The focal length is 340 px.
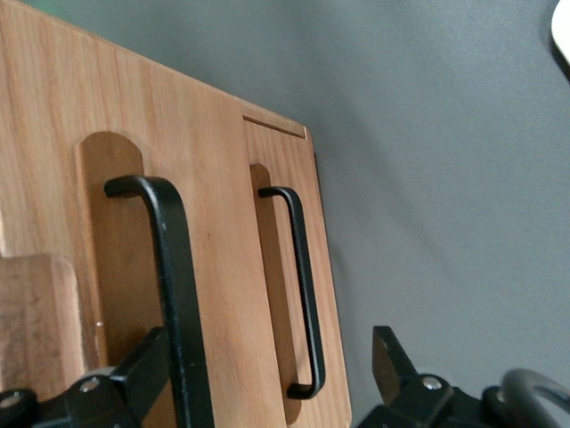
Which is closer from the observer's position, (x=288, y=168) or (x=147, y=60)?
(x=147, y=60)

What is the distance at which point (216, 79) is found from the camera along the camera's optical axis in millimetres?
456

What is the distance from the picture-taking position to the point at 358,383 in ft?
1.251

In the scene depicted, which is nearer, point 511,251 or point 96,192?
point 96,192

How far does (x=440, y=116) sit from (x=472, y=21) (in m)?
0.087

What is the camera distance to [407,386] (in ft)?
0.313

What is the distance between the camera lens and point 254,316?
0.768ft

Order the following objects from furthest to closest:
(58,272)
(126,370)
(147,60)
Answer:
(147,60) > (58,272) > (126,370)

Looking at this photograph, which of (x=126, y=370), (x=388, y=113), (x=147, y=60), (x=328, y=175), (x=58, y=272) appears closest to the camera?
(x=126, y=370)

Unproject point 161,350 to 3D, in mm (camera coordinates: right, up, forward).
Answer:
(-49, -53, 132)

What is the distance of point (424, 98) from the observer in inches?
13.20

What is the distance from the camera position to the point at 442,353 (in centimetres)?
33.7

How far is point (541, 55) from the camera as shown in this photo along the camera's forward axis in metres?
0.289

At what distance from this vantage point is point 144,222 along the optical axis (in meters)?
0.174

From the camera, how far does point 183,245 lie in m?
0.152

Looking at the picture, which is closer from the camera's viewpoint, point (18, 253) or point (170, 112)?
point (18, 253)

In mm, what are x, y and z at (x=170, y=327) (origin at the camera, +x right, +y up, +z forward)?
(-49, -47, 141)

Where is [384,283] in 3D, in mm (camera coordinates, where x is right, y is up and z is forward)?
(101, -73, 362)

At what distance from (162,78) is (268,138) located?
0.121 metres

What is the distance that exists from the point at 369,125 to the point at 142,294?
0.284 metres

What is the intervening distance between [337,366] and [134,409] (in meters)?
0.294

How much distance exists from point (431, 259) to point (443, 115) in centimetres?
14.1

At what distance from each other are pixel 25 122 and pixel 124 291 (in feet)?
0.266
